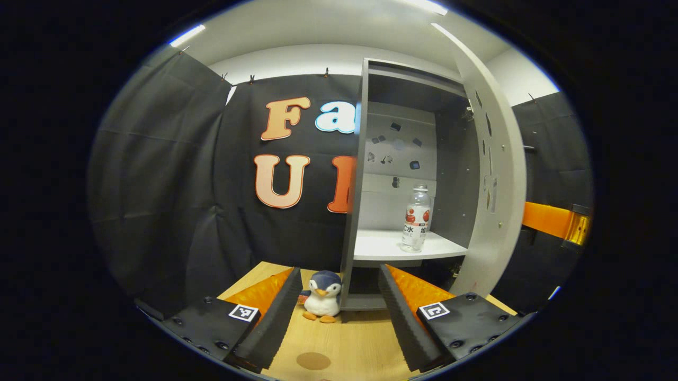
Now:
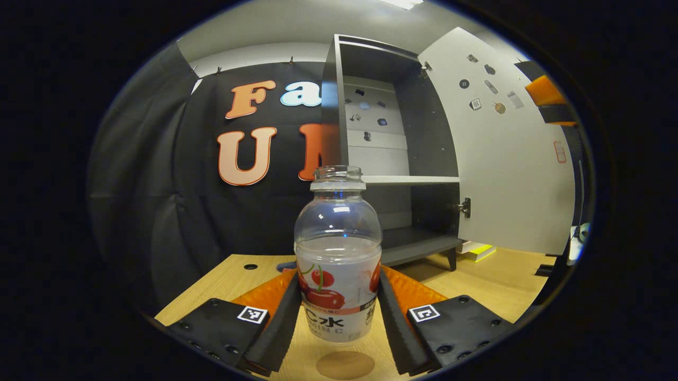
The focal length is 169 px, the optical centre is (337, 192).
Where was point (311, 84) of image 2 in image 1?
[347, 106]
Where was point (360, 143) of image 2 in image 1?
[387, 190]
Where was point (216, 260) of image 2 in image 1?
[248, 266]
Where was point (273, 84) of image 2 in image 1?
[308, 103]
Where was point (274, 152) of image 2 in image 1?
[306, 181]
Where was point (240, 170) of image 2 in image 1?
[275, 193]
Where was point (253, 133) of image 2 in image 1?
[287, 160]
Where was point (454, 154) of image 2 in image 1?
[473, 225]
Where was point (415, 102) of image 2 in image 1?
[452, 147]
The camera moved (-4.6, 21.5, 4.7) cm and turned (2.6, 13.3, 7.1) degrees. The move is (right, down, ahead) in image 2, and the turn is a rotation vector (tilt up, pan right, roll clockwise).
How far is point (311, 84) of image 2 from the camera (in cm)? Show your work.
Same point in image 1: (347, 106)
Lens distortion: too large to triangulate
Depth ≈ 79.9 cm
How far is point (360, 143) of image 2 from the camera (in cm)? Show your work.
Same point in image 1: (387, 190)
Lens distortion: too large to triangulate
Depth ≈ 62.6 cm
